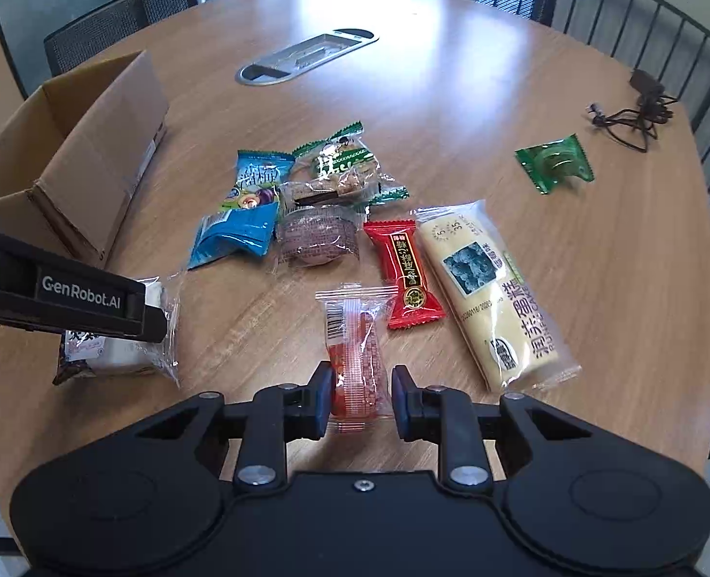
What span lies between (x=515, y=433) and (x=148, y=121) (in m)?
0.346

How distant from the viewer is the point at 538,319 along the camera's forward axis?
0.183 meters

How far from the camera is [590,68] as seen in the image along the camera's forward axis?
1.562 feet

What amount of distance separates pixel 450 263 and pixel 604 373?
130 mm

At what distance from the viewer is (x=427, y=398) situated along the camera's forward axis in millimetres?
101

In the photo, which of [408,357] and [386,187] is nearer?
[408,357]

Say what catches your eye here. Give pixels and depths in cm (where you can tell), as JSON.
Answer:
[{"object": "wooden table", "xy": [475, 76], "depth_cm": 39.3}, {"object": "orange-red clear-wrapped snack stick", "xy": [355, 352]}]

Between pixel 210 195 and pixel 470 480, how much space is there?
10.80 inches

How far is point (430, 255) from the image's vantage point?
0.221 meters

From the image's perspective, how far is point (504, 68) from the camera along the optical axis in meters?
0.416

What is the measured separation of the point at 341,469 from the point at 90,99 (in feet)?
1.346

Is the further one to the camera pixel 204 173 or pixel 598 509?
pixel 204 173

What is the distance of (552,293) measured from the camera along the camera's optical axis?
225mm

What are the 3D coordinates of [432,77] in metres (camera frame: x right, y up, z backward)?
(0.093, 0.258, -0.382)

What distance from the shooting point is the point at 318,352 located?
202mm

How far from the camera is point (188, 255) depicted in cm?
23.7

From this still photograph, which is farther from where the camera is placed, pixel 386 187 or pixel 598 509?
pixel 386 187

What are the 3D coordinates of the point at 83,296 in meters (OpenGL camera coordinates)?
(-0.076, -0.003, -0.081)
